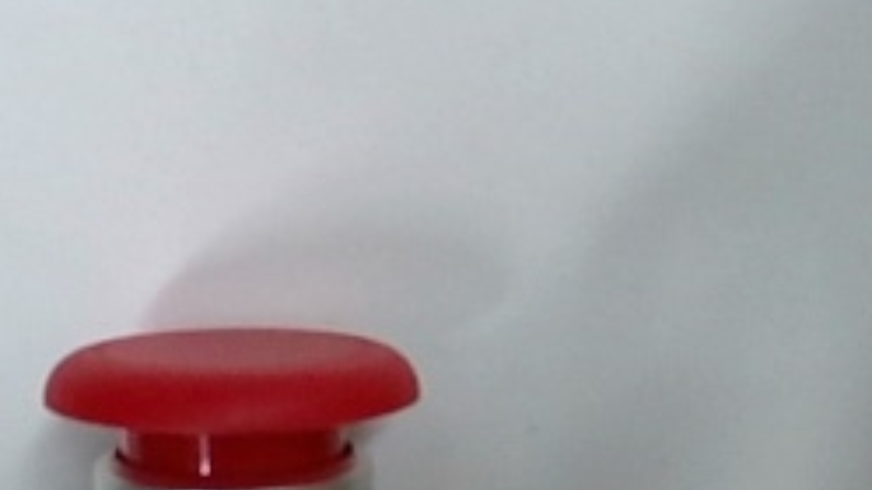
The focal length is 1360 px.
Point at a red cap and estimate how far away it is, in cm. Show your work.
Location: (222, 407)
Endpoints: (57, 409), (393, 409)
Size in pixels = 393 − 57 = 336 px
Real size ≈ 3.4 cm
Distance = focal length × real size ÷ size in pixels = 1360 × 3.4 ÷ 336 = 13.8 cm
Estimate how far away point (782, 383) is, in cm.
16.5
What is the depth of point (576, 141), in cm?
15.8
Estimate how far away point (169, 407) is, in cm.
13.2
